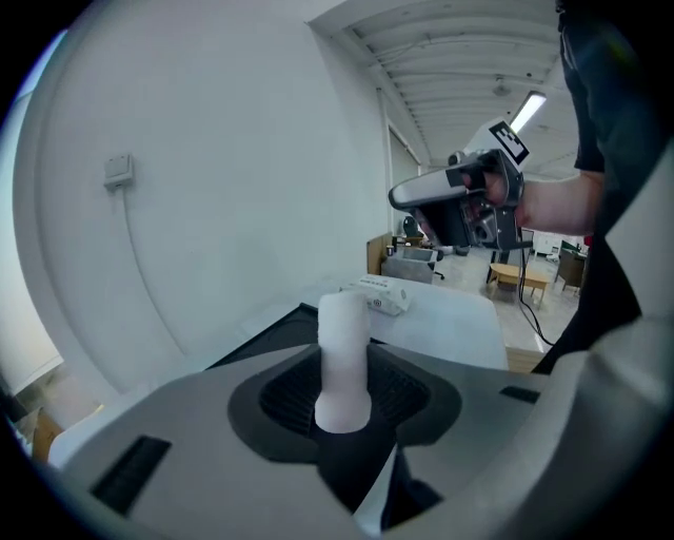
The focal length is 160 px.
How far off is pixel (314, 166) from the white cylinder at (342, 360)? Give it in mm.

874 mm

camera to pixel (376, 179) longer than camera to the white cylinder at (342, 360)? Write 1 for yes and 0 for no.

1

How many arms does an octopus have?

An octopus has eight arms.

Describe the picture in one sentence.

A fisheye view from a gripper shows a white, roughly cylindrical object between its dark jaws, with a white table, a person holding another handheld device, and an office-like room behind.

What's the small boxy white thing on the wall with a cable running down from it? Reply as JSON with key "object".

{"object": "wall socket or switch box"}

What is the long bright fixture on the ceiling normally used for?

lighting the room

